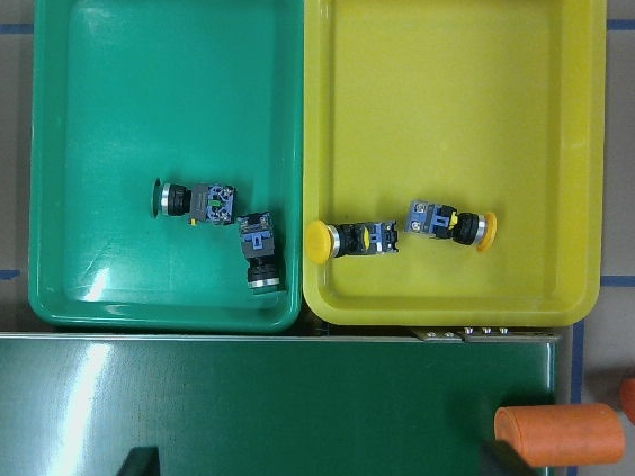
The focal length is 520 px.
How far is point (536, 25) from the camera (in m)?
0.48
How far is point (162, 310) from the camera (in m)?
0.50
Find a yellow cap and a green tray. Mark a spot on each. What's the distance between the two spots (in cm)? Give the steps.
Yellow cap: at (318, 238), depth ≈ 44.6 cm
Green tray: at (170, 89), depth ≈ 49.7 cm
Offset across the image ≈ 19.8 cm
Depth offset = 49.7 − 44.6 = 5.1 cm
Straight-line distance = √(offset across the image² + depth offset²) = √(19.8² + 5.1²) = 20.4 cm
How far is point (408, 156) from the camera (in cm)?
49.2
